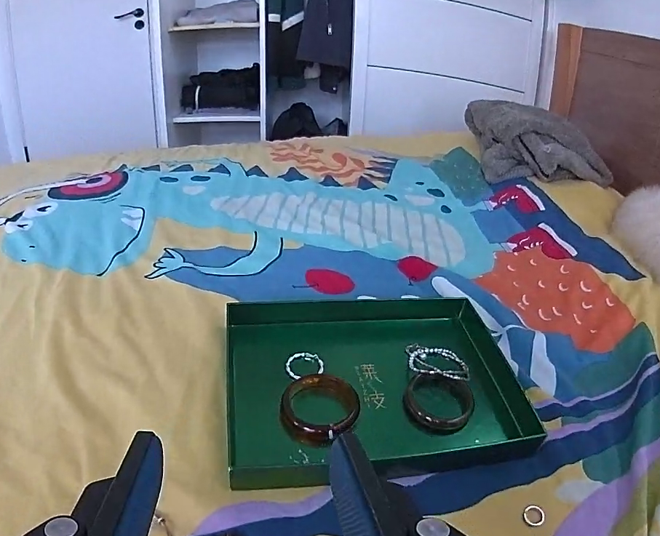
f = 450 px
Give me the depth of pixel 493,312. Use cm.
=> Estimated at 55.9 centimeters.
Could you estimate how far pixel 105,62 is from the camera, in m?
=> It's about 1.924 meters away.
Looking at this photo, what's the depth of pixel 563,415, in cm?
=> Somewhere near 42.2 centimeters.
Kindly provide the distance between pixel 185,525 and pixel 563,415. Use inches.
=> About 15.5 inches, straight-line.
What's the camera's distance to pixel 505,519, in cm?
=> It's roughly 32.9 centimeters from the lens.
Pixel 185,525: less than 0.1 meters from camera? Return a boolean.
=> False
